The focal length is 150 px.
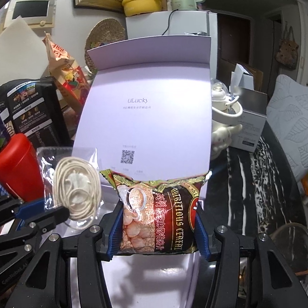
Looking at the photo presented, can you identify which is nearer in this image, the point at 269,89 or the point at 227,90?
the point at 227,90

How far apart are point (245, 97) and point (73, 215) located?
0.348m

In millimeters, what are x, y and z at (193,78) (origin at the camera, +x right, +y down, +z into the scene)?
(61, -122, 205)

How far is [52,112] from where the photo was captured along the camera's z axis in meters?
0.231

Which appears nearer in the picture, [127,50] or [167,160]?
[167,160]

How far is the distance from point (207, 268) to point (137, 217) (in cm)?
15.9

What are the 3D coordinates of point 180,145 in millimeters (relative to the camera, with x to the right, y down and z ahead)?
(34, -11, 190)

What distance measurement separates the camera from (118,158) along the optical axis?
0.676ft

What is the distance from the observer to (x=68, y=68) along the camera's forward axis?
8.03 inches

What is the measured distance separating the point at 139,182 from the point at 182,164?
0.090 metres

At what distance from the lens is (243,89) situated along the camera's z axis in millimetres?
232

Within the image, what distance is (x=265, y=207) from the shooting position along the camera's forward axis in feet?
0.660

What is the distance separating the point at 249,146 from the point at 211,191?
16.4cm

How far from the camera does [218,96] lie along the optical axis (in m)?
0.206

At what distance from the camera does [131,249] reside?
0.082 metres

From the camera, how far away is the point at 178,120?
197 mm
